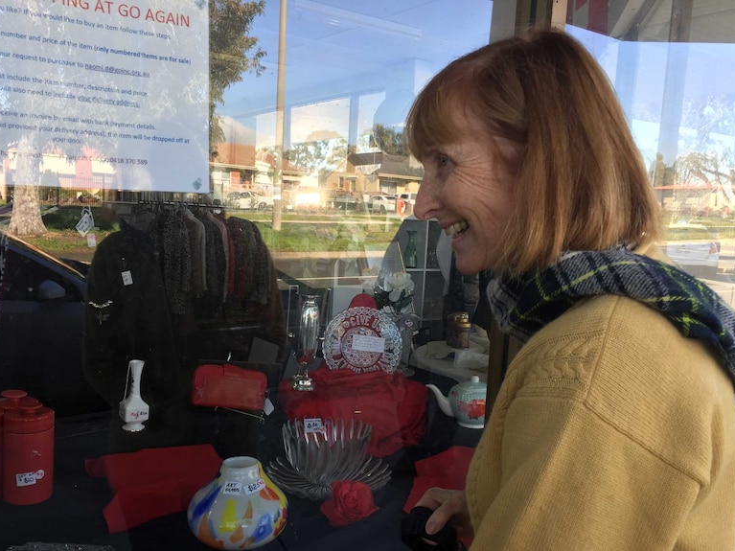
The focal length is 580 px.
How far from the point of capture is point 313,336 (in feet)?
7.21

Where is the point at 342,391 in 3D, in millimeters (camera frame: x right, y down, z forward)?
(-80, 373, 1857)

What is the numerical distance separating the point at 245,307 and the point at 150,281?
101 centimetres

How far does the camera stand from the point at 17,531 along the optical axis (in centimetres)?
137

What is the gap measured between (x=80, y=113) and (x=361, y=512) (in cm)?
132

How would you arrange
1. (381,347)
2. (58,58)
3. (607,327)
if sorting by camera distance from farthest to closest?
1. (381,347)
2. (58,58)
3. (607,327)

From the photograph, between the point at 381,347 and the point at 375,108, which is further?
the point at 375,108

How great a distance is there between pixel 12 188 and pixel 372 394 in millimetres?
1274

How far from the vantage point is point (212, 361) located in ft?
6.80

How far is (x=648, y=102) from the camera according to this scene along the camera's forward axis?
2682mm

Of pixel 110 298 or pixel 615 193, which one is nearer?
pixel 615 193

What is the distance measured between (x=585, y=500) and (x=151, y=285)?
2016mm

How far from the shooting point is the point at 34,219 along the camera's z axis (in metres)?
2.19

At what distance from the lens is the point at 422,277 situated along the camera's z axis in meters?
2.83

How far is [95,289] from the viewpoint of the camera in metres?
2.16

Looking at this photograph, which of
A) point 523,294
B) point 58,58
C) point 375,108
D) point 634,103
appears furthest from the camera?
point 375,108

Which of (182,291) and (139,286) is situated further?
(182,291)

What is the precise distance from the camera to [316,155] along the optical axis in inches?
176

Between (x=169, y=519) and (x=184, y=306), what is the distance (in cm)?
175

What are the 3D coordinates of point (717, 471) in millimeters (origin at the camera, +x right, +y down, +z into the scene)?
(352, 198, 590)

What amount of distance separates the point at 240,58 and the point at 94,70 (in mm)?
1657

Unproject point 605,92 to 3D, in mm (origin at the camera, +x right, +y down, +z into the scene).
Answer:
(317, -244, 778)

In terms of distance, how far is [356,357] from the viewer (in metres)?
2.01
